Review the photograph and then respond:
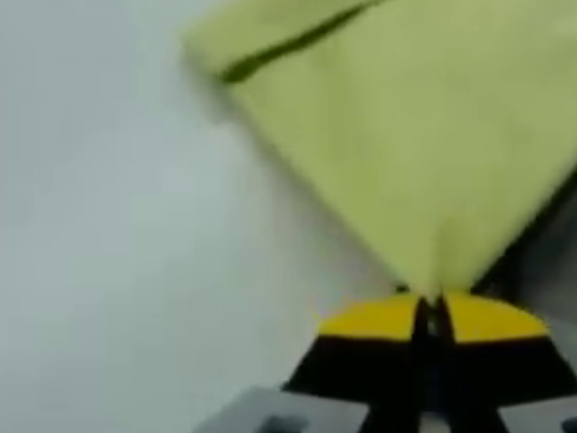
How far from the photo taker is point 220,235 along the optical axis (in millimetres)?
169

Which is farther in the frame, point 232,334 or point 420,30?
point 420,30

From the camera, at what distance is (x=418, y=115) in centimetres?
16.3

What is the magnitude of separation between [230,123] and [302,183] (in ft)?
0.138

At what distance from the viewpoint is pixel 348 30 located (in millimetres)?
185

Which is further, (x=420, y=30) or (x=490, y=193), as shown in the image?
(x=420, y=30)

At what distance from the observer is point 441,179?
15.0 centimetres

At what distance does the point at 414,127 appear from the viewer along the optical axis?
161 millimetres

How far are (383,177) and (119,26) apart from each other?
0.159 metres

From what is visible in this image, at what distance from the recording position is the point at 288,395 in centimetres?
7.6

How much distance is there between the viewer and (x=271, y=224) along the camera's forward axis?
171 millimetres

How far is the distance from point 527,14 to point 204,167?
7.57 inches

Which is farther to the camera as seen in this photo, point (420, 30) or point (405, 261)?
point (420, 30)

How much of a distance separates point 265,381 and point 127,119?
0.126 meters

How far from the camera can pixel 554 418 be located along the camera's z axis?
54mm

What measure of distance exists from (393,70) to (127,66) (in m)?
0.132

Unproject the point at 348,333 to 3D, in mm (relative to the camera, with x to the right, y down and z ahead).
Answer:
(13, 28, 97)

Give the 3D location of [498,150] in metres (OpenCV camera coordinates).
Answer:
(0.086, -0.026, 0.153)

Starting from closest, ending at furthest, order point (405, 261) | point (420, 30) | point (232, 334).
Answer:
1. point (405, 261)
2. point (232, 334)
3. point (420, 30)

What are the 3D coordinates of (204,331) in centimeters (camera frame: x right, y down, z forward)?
(-3.6, 4.6, 16.1)

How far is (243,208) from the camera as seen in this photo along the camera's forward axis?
172 mm

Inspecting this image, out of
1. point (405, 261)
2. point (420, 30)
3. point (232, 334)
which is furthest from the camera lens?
point (420, 30)

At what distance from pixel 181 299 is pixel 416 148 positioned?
114 mm
